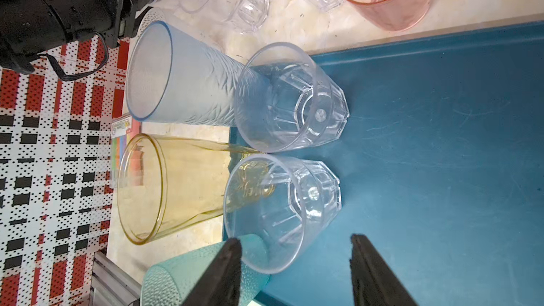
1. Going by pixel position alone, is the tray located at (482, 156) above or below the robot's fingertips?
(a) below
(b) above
(b)
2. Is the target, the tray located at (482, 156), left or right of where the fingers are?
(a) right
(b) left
(a)
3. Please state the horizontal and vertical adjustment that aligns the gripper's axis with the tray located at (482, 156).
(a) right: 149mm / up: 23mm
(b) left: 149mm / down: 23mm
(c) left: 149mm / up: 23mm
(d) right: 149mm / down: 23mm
(d)
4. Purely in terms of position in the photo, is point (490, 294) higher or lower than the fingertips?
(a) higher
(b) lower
(b)
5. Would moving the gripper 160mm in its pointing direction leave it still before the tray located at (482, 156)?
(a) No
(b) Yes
(a)
